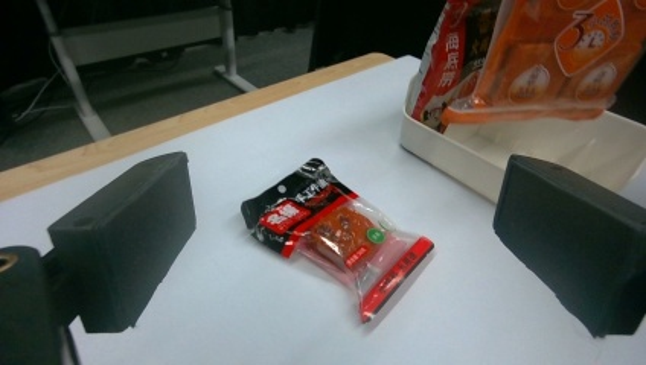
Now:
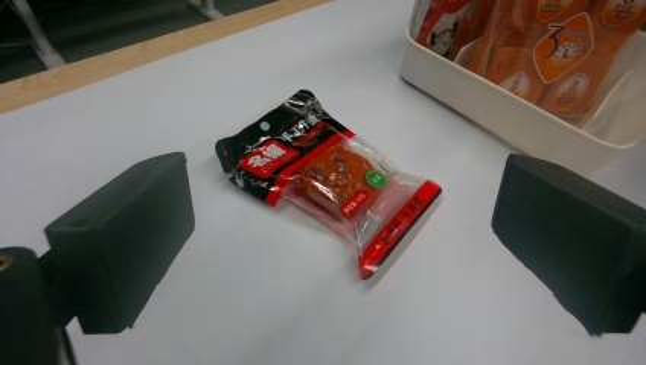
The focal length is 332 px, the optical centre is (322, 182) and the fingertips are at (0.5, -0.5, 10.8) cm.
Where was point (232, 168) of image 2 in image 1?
[254, 224]
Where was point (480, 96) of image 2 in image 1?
[469, 163]
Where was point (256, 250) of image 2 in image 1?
[272, 296]
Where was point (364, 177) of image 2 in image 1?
[365, 234]
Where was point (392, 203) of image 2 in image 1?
[390, 256]
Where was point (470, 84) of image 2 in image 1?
[459, 153]
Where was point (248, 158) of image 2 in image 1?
[267, 216]
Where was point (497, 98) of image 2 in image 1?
[484, 165]
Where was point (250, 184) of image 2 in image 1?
[269, 239]
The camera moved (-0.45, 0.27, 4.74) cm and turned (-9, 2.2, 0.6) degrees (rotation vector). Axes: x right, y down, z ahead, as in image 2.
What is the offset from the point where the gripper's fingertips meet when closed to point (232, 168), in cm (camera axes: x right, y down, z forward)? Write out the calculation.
In image 1: (254, 224)
Lens distortion: small
With the camera's turn undone = (254, 224) rotated by (9, -2.2, -0.6) degrees = (241, 173)
Shift in x = 241 - 232 = 9 px, too small to triangulate
Depth: about 24.6 cm
Right of the camera = (x - centre x) * depth / focal length = (232 - 322) * 24.6 / 332 = -6.7 cm
Down from the camera = (y - centre y) * depth / focal length = (168 - 182) * 24.6 / 332 = -1.0 cm
Offset = (right, down, depth) - fingertips = (-6.7, -1.0, 24.6) - (0.5, -0.5, 10.8) = (-7.2, -0.5, 13.8) cm
If I closed now, would that point be between the fingertips? no
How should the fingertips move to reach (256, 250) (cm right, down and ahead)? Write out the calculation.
In image 1: (272, 296)
Lens distortion: small
With the camera's turn undone = (272, 296) rotated by (9, -2.2, -0.6) degrees = (262, 241)
Shift in y = 241 - 250 = -9 px, too small to triangulate
Depth: about 22.4 cm
Right of the camera = (x - centre x) * depth / focal length = (256 - 322) * 22.4 / 332 = -4.5 cm
Down from the camera = (y - centre y) * depth / focal length = (250 - 182) * 22.4 / 332 = 4.6 cm
Offset = (right, down, depth) - fingertips = (-4.5, 4.6, 22.4) - (0.5, -0.5, 10.8) = (-5.0, 5.1, 11.6) cm
If I closed now, would that point be between the fingertips? no
